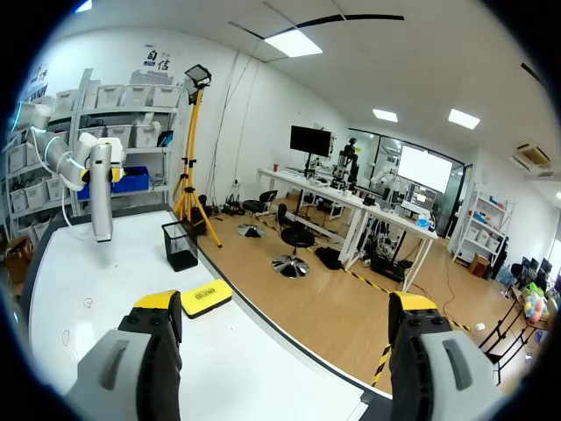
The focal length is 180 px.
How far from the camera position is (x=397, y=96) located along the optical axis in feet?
7.998

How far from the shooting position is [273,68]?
102.66 inches

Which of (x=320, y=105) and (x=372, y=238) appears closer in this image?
(x=372, y=238)

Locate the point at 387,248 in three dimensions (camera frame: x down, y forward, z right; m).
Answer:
(0.497, 2.397, 1.498)

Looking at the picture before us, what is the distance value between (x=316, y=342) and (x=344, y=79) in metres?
3.783

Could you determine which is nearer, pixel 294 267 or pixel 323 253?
pixel 294 267

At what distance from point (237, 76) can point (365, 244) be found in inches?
126.14

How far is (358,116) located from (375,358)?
5481 millimetres

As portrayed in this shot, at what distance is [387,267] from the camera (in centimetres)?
197.1

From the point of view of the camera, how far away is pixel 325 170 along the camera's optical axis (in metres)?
3.647

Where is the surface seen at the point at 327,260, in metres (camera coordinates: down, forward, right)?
(0.506, 1.954, 0.464)

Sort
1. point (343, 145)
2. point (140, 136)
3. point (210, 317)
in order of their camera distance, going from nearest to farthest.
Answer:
point (210, 317) < point (140, 136) < point (343, 145)

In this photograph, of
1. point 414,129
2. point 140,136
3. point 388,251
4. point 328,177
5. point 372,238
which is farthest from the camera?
point 414,129

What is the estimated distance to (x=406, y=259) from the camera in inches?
96.34

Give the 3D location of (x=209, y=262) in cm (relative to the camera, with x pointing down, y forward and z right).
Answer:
(13.0, 46.1, -20.4)

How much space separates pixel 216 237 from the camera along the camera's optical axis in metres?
1.880

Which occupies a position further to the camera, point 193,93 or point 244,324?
point 193,93

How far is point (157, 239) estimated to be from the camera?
0.474 meters

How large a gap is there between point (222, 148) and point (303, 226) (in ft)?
5.637

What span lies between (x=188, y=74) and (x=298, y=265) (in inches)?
85.78

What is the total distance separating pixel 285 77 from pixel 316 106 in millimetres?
1262

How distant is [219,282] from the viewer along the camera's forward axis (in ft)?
1.167

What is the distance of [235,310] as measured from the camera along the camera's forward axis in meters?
0.329
